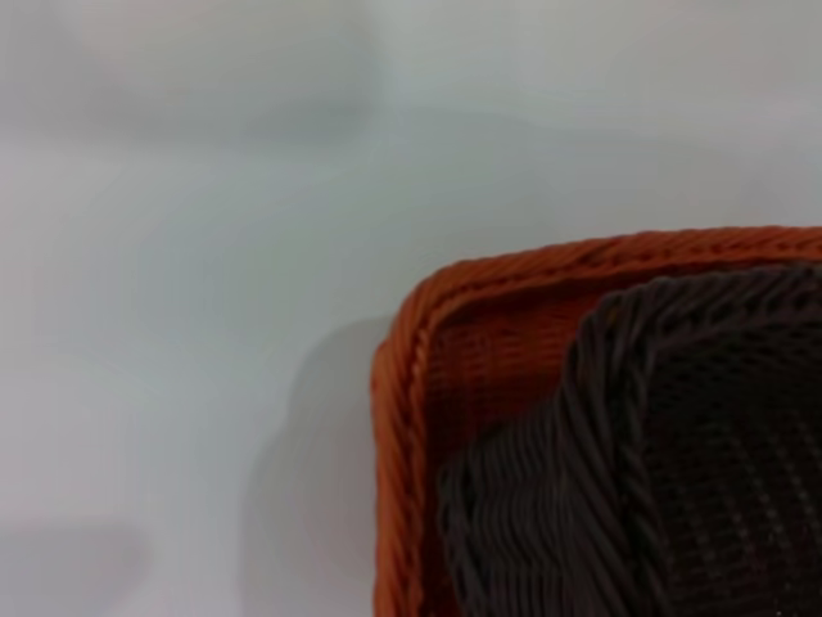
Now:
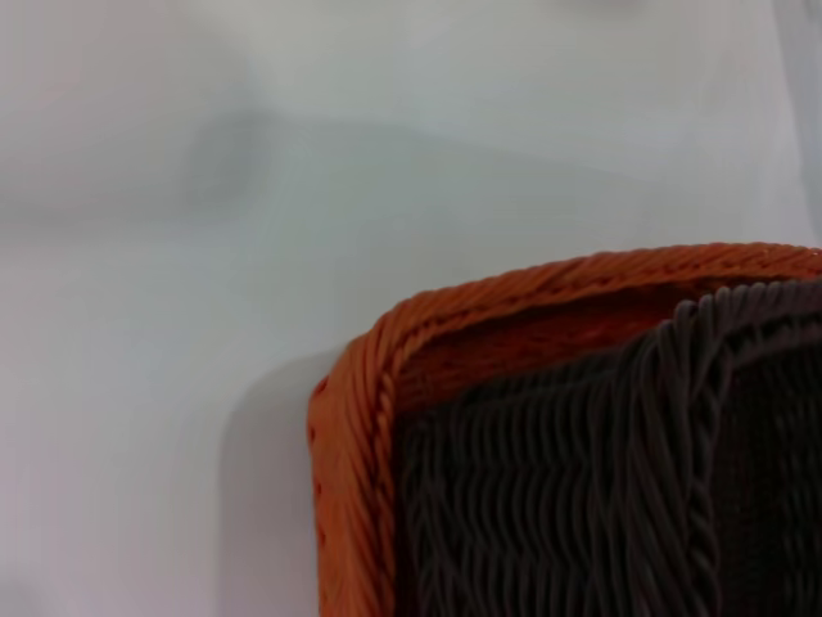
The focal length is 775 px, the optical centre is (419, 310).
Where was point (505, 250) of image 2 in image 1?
[585, 205]
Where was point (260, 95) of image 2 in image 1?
[370, 41]
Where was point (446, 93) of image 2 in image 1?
[542, 53]
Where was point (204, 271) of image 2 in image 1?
[307, 189]
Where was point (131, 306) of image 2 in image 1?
[244, 210]
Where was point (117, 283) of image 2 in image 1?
[235, 189]
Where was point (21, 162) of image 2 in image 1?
[168, 78]
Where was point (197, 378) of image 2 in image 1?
[292, 279]
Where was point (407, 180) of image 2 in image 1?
[497, 130]
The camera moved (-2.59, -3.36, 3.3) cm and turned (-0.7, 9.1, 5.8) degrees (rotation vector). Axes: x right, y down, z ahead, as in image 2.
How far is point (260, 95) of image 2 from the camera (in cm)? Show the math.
Match in image 1: (370, 41)
Lens distortion: small
Corrected for the turn = (370, 41) rotated by (0.7, -9.1, -5.8) degrees = (215, 36)
Shift in y = 36 - 95 = -59 px
Pixels from centre = 36 - 310 = -274 px
Depth = (focal length * move down - pixels from centre * move ahead) / shift = (775 * (-3.36) - (-274) * 3.3) / (-59) = (-2604 - (-904.2)) / (-59) = -1699.8 / (-59) = 28.8 cm
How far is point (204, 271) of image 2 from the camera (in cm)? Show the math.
Match in image 1: (307, 189)
Lens distortion: small
Corrected for the turn = (307, 189) rotated by (0.7, -9.1, -5.8) degrees = (164, 193)
Shift in y = 193 - 271 = -78 px
Pixels from centre = 193 - 310 = -117 px
Depth = (focal length * move down - pixels from centre * move ahead) / shift = (775 * (-3.36) - (-117) * 3.3) / (-78) = (-2604 - (-386.1)) / (-78) = -2217.9 / (-78) = 28.4 cm
